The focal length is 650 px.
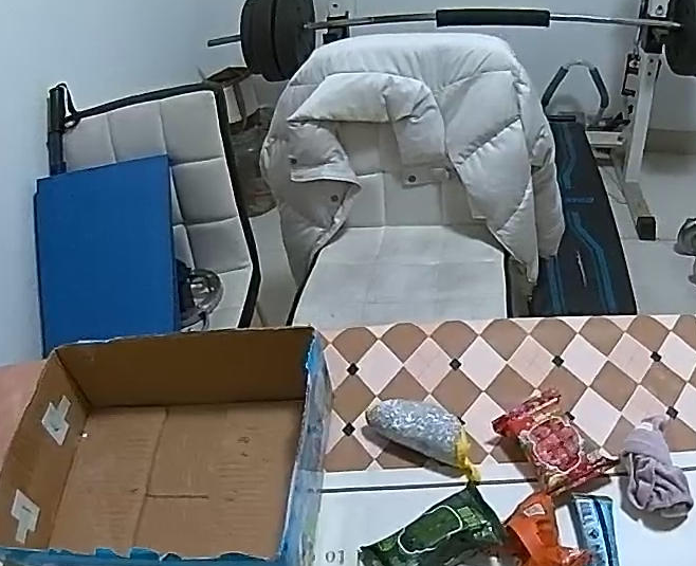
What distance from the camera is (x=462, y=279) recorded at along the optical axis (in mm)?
1293

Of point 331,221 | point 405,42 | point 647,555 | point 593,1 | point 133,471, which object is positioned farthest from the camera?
point 593,1

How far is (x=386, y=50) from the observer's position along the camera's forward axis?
1.270m

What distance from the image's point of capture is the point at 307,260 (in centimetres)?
147.9

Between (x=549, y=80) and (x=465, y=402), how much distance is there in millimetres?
1934

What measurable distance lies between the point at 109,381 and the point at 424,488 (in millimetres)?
395

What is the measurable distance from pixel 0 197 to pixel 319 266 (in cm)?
69.9

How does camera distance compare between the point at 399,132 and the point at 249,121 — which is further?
the point at 249,121

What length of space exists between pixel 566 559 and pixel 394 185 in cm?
100.4

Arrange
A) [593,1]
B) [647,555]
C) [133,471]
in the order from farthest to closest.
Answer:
[593,1] > [133,471] > [647,555]

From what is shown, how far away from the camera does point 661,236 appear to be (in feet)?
6.540

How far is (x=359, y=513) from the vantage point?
61.4 cm

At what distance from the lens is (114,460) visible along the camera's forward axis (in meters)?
0.709

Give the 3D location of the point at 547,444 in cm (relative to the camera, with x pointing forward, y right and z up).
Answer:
(60.9, 19.7, -16.0)

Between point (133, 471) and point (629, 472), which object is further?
point (133, 471)

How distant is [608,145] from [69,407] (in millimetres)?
2115

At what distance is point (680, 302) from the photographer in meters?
1.737

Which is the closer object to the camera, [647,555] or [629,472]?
[647,555]

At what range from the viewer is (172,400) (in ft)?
2.449

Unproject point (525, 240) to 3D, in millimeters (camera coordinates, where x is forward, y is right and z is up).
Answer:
(1354, 372, 95)

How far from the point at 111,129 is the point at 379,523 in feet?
3.462

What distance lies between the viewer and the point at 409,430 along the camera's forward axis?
64.5cm

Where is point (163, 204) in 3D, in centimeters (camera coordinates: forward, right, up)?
(127.0, -37.4, 16.6)
